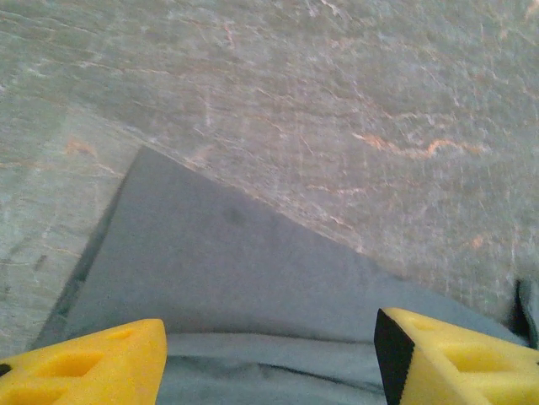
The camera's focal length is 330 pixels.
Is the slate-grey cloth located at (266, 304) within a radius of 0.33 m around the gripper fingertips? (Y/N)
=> Y.
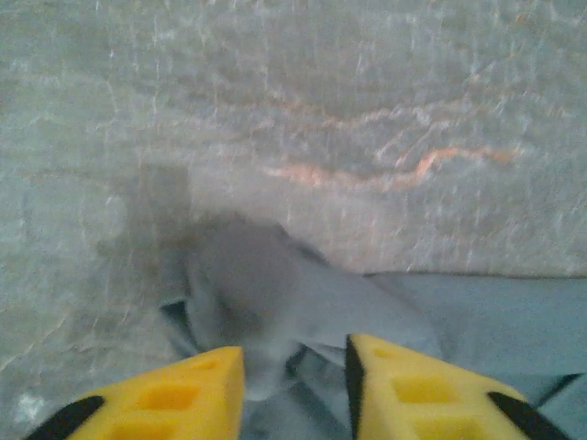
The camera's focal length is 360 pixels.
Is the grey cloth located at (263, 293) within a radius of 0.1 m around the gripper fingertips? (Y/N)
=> Y.
